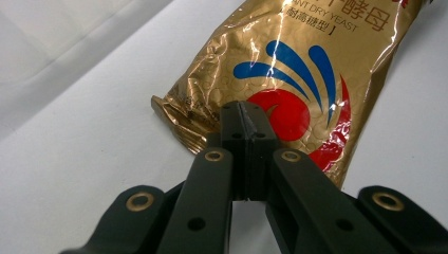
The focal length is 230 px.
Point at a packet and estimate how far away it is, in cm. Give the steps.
Pixel: (296, 55)
Endpoints: (214, 31), (372, 105)
Size in pixels = sqrt((372 - 214)**2 + (105 - 31)**2) = 174 px
Physical size ~ 7.9 cm
Depth = focal length * physical size / size in pixels = 230 * 7.9 / 174 = 10.4 cm
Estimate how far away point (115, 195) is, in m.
0.10
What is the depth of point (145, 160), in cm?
11.0
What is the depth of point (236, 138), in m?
0.08
